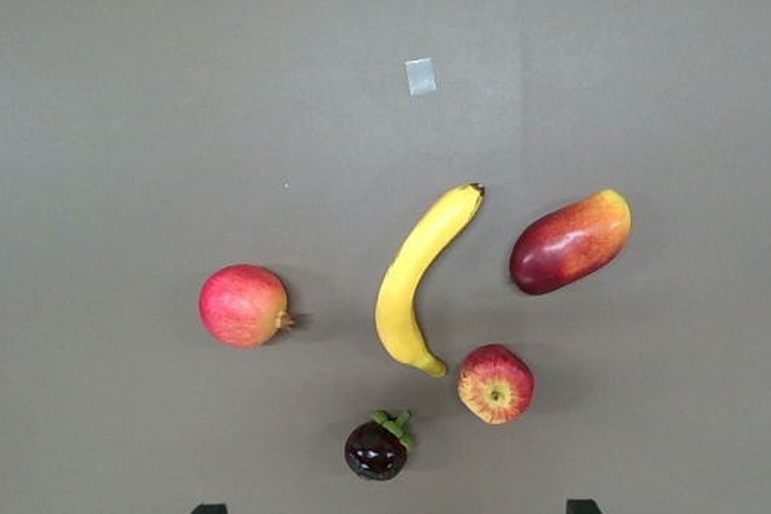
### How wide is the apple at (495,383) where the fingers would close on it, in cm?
Best guess: 7 centimeters.

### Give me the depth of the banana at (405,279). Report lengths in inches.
Roughly 21 inches from the viewpoint.

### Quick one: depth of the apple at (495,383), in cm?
Depth: 52 centimeters.

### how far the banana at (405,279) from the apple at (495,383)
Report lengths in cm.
Estimated: 12 centimeters.

